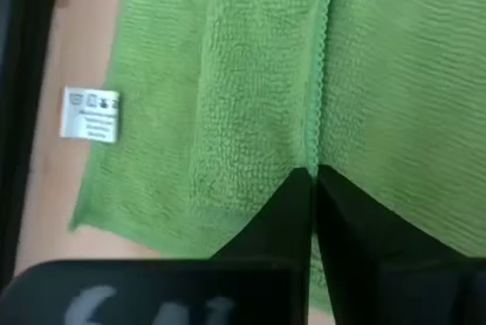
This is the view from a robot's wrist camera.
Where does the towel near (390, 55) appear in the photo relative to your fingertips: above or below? above
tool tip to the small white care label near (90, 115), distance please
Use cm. 10.1 cm
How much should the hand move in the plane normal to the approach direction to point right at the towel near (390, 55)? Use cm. right by 2.4 cm, up by 3.4 cm
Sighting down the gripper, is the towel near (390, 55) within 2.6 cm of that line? no
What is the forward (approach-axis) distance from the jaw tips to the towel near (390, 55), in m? 0.016 m
